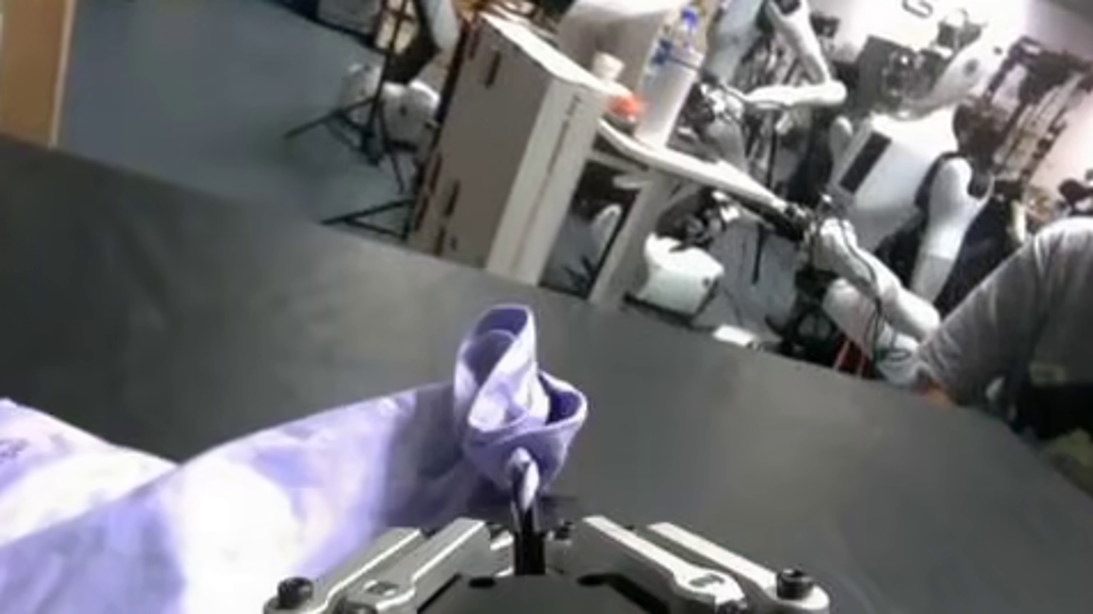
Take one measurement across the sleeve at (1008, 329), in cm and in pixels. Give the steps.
True size ~ 11.3 cm
Opposite edges: (972, 292), (1030, 351)
Apparent size = sqrt((1030 - 972)**2 + (351 - 292)**2) = 83 px
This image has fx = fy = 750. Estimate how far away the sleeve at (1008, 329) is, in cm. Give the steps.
Depth = focal length * true size / apparent size = 750 * 11.3 / 83 = 102.1 cm
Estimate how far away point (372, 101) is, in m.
3.491
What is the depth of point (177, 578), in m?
0.245
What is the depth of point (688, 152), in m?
1.564
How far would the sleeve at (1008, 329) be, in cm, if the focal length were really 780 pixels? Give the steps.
Depth = focal length * true size / apparent size = 780 * 11.3 / 83 = 106.2 cm
